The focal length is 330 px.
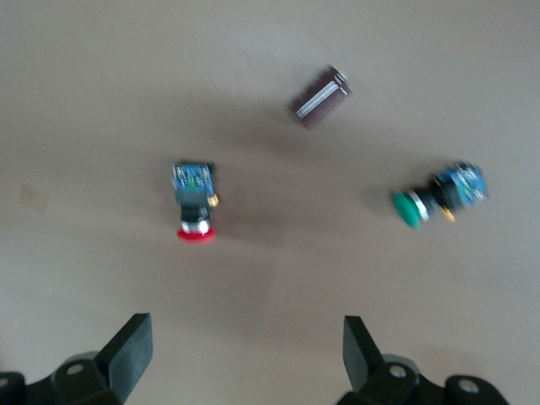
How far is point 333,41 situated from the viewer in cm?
29.1

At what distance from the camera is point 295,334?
40.4 centimetres

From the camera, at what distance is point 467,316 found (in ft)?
1.281

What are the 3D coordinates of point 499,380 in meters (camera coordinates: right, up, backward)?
(0.297, -0.232, -0.424)

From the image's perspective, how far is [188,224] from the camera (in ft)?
1.061

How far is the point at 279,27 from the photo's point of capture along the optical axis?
288 mm

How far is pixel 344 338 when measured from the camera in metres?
0.142

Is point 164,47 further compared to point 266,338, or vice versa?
point 266,338

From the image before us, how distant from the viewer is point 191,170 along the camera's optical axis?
311 millimetres

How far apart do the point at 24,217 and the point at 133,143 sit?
0.516 ft

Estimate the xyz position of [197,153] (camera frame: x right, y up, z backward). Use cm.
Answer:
(-7.6, 5.0, -33.0)

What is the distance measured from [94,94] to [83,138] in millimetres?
46

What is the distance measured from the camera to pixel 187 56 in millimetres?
299

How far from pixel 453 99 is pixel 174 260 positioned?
33.3 cm

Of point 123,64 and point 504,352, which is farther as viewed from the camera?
point 504,352

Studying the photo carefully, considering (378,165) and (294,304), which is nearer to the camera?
(378,165)

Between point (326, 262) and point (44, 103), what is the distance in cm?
33.3

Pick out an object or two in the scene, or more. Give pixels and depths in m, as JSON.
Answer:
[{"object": "dark cylinder", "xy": [321, 97], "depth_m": 0.285}, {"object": "green button", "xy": [434, 197], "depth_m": 0.316}]
